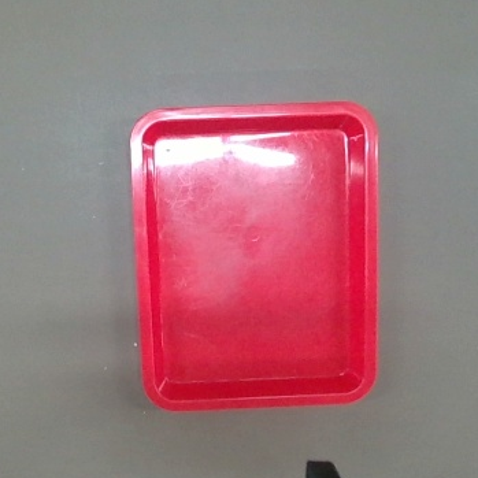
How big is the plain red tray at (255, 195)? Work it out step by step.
True span: about 33.1 cm
Edges: (252, 105), (265, 405)
Apparent span = sqrt((265 - 252)^2 + (405 - 105)^2) = 300 px
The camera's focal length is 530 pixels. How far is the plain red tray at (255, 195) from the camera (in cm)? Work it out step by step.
Distance from the camera = focal length * true span / apparent span = 530 * 33.1 / 300 = 58.5 cm
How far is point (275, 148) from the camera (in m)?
0.592
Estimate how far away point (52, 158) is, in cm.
59.4
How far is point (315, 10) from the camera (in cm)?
57.4
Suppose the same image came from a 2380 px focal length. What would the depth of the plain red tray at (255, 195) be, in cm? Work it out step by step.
Distance from the camera = focal length * true span / apparent span = 2380 * 33.1 / 300 = 262.6 cm
